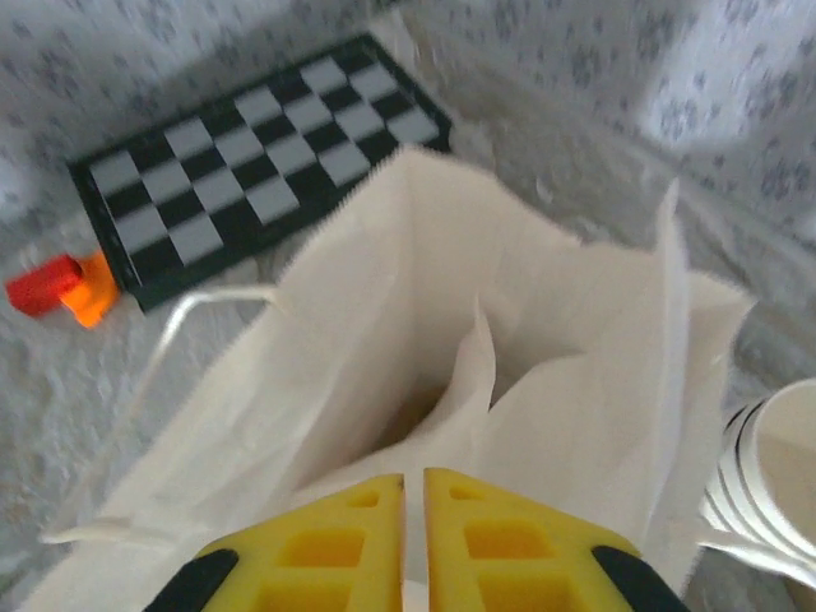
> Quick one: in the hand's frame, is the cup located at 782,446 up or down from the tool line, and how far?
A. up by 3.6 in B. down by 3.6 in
B.
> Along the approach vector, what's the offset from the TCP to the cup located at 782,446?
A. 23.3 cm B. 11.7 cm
B.
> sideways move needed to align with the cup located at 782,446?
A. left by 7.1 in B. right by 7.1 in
B.
